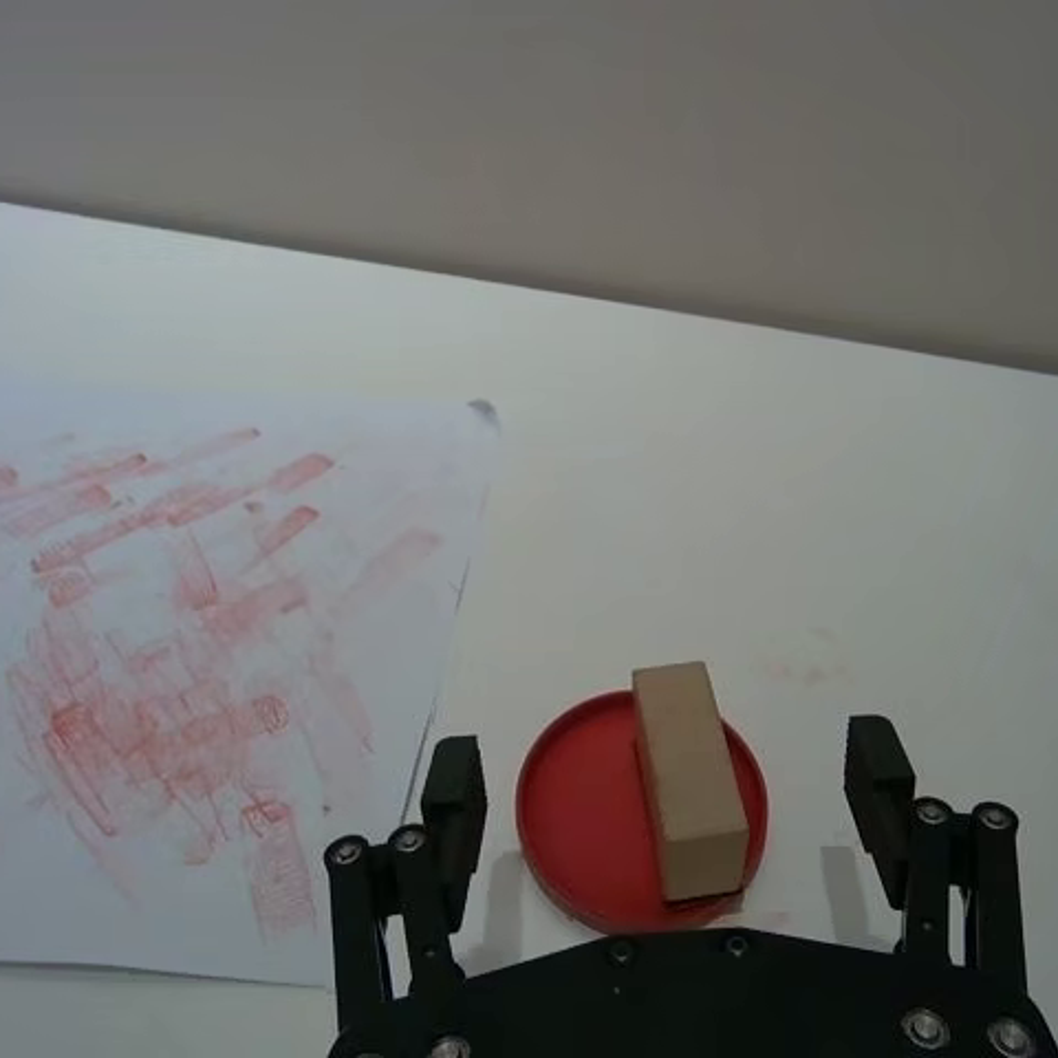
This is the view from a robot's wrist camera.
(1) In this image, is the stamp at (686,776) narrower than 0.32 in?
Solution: no
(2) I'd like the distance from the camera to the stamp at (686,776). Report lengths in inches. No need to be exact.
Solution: approx. 8 in
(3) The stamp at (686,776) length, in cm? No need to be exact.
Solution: approx. 5 cm
